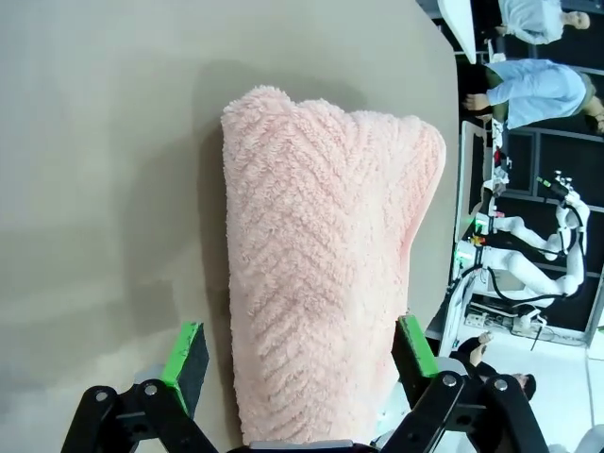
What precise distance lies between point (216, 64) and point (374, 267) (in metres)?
0.138

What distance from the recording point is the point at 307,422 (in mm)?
159

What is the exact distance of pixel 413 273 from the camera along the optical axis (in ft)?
1.651

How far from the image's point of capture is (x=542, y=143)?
340.2cm

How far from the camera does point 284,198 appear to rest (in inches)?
5.21

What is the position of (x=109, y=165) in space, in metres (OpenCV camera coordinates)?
(-0.077, -0.027, 0.122)

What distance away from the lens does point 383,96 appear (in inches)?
13.00

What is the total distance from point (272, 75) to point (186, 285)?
0.428 ft

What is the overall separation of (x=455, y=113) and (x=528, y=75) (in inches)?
46.05

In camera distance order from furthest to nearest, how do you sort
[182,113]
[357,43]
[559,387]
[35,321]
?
[559,387] → [357,43] → [182,113] → [35,321]

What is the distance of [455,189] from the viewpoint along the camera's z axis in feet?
2.373

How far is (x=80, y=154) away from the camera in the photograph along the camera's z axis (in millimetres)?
111

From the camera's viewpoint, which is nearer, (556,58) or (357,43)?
(357,43)

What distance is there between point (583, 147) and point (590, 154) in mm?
119

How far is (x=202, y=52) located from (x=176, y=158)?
5.5cm

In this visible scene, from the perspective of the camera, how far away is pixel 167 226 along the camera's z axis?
0.492 feet

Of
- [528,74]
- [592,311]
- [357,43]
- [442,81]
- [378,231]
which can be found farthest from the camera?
[592,311]

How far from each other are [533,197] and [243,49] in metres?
4.589

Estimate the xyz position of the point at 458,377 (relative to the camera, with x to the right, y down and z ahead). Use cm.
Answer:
(5.1, 4.7, 9.6)

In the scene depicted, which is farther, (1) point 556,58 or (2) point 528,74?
(1) point 556,58

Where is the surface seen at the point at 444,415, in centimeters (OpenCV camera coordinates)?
(3.9, 5.1, 7.9)

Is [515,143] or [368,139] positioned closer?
[368,139]

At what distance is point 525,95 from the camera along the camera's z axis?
138.5 cm
